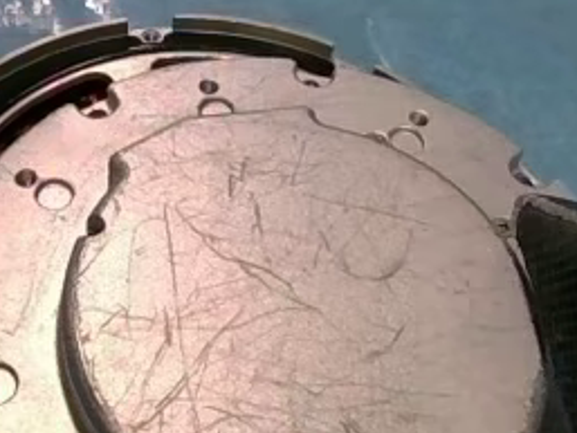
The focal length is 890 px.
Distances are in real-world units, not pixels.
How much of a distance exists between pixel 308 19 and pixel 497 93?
4.4cm

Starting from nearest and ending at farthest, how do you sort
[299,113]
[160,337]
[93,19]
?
[160,337]
[299,113]
[93,19]

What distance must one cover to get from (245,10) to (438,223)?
0.115 metres

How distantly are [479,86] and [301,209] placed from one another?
0.112 meters

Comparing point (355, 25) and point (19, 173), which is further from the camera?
point (355, 25)

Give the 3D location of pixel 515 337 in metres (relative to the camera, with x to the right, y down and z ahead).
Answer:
(0.023, 0.012, 0.100)

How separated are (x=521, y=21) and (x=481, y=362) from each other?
0.463 feet

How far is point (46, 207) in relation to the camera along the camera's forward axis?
102 millimetres

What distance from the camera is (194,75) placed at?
0.118 m

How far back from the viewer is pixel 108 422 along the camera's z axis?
0.084 m

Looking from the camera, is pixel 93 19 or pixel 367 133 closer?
pixel 367 133

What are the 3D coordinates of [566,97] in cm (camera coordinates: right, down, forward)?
(5.9, -2.6, 20.5)

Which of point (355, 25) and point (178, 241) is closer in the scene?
point (178, 241)

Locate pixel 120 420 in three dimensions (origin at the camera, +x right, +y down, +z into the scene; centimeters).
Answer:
(-1.6, 1.9, 8.4)

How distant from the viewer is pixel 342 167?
0.108 meters

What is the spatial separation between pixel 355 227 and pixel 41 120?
43 millimetres

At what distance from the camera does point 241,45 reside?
13.1cm

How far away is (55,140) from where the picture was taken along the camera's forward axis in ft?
0.357

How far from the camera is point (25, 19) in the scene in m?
0.196

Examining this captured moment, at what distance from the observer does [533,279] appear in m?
0.104

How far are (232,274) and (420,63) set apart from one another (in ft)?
0.399

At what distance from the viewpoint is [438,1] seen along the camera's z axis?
0.219 m

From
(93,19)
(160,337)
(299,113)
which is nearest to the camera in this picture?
(160,337)
